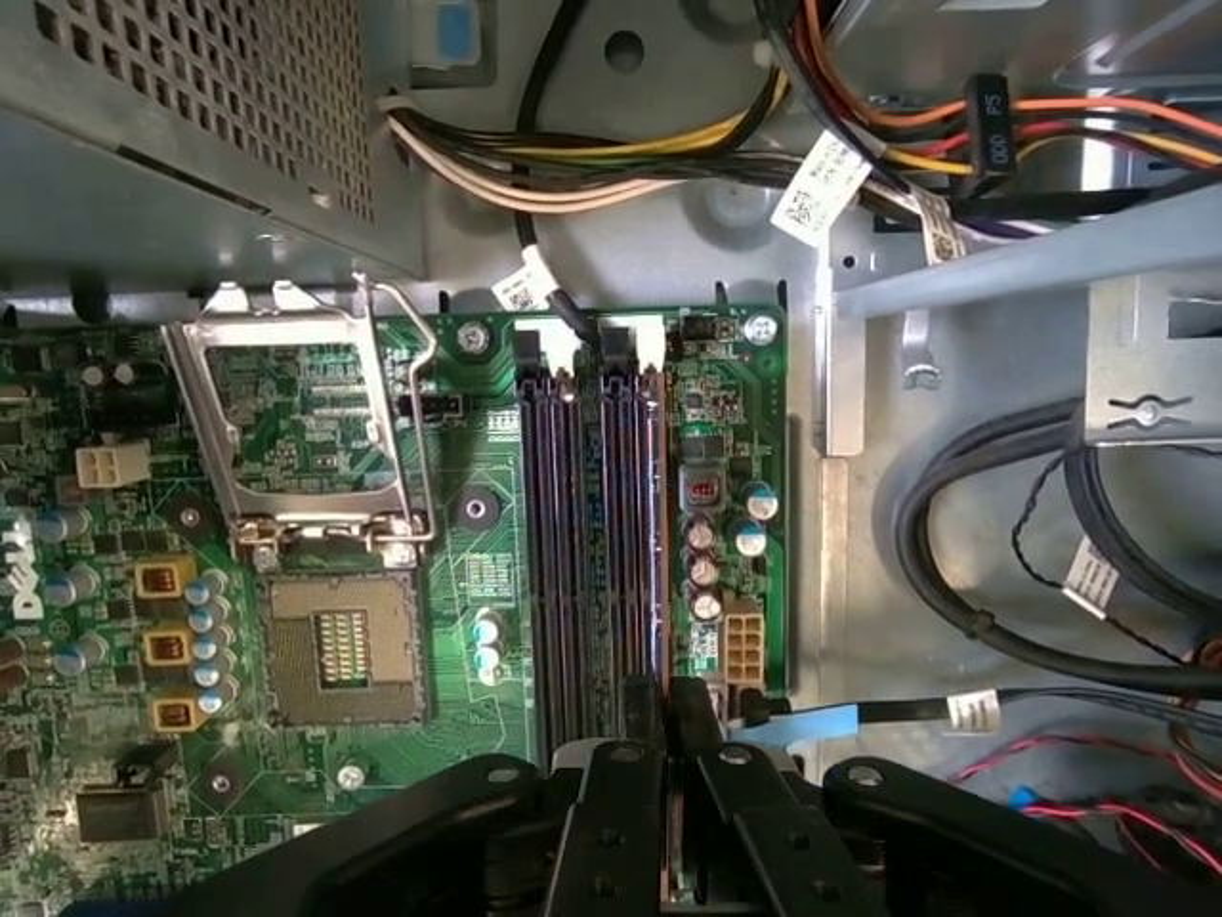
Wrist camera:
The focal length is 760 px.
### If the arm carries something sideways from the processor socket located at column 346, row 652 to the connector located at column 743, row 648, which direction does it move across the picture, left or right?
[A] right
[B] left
A

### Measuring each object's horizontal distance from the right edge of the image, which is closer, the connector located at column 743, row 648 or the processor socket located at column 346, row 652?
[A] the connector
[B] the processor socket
A

